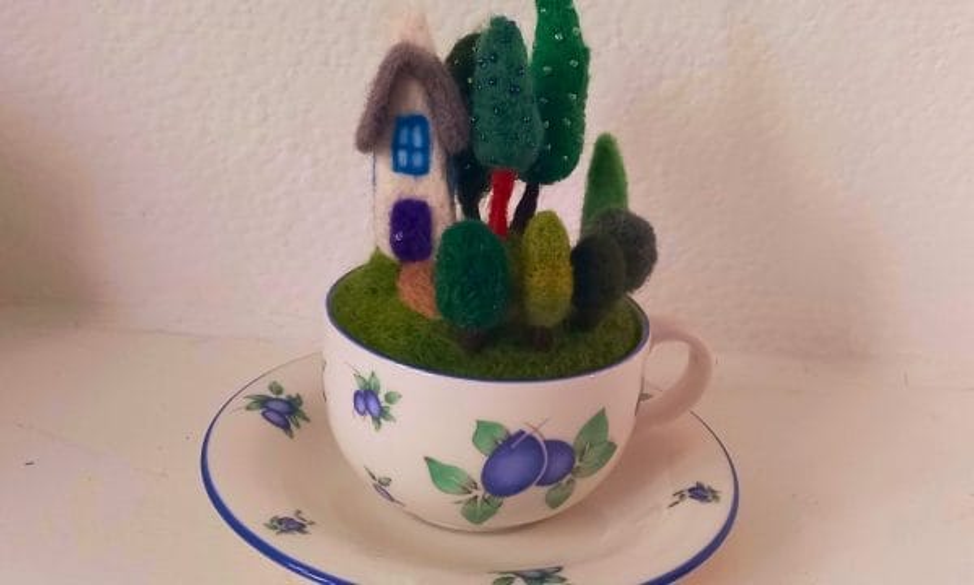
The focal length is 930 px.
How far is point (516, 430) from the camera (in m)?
0.353
